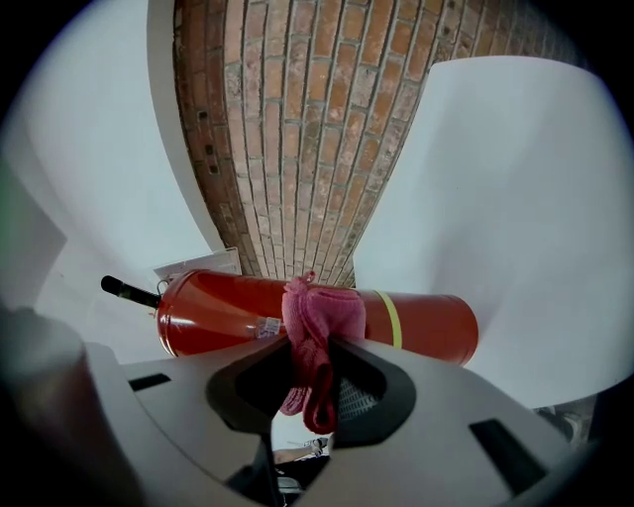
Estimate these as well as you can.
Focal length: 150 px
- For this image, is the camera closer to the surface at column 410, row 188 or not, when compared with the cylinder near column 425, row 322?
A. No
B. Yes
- A
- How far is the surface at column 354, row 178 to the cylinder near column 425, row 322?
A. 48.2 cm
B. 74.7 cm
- A
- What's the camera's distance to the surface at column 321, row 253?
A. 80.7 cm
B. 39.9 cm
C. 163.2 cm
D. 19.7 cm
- A
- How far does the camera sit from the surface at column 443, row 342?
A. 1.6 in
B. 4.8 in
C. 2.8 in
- B
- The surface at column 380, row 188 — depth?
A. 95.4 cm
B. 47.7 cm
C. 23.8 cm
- B
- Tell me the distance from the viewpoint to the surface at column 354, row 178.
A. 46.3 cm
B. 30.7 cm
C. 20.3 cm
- A
